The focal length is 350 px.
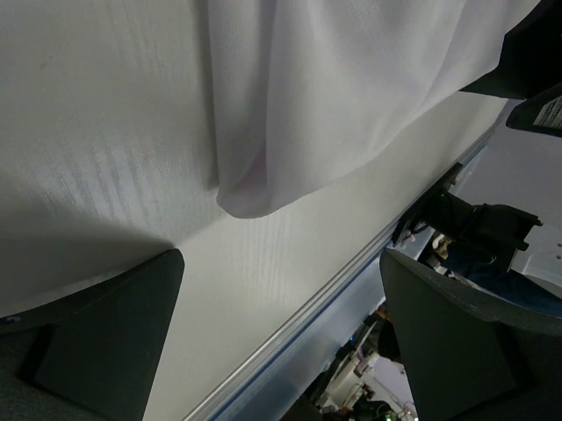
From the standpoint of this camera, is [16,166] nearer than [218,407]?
Yes

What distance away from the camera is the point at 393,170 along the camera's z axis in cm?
32.1

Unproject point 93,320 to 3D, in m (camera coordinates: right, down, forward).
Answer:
(-0.046, 0.025, 0.083)

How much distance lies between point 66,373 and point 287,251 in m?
0.175

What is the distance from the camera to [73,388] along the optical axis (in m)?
0.075

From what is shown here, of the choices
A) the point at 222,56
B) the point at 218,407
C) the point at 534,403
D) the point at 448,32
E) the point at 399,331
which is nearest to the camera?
the point at 534,403

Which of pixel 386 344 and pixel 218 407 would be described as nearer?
pixel 218 407

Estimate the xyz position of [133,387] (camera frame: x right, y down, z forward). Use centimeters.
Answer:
(-4.6, 5.2, 10.4)

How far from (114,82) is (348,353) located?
88.8cm

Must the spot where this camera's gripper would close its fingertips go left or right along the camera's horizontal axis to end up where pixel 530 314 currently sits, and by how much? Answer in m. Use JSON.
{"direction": "right", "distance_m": 0.060}

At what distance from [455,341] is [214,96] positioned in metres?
0.100

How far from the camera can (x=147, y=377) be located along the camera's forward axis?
11.5 cm

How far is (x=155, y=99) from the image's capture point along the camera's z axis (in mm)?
97

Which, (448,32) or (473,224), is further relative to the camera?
(473,224)

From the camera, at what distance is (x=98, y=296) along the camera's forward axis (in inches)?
3.60

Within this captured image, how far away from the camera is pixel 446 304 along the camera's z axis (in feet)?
0.292

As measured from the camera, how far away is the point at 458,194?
849 millimetres

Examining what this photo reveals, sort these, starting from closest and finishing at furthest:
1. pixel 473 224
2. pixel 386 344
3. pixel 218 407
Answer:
1. pixel 218 407
2. pixel 473 224
3. pixel 386 344

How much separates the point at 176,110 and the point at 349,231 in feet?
0.816

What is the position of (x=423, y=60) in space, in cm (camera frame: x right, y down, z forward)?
(6.5, -7.2, 15.9)

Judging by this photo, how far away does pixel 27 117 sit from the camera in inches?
3.01

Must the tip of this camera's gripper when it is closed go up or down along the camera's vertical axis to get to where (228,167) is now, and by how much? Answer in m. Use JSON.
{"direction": "up", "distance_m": 0.037}

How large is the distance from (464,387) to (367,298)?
65.6cm

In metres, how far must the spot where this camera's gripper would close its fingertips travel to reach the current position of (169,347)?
0.095

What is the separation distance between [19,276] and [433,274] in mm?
125

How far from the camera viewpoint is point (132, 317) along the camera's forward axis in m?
0.103

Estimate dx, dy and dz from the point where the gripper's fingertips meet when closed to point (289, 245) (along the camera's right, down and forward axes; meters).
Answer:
(0.006, 0.003, 0.086)
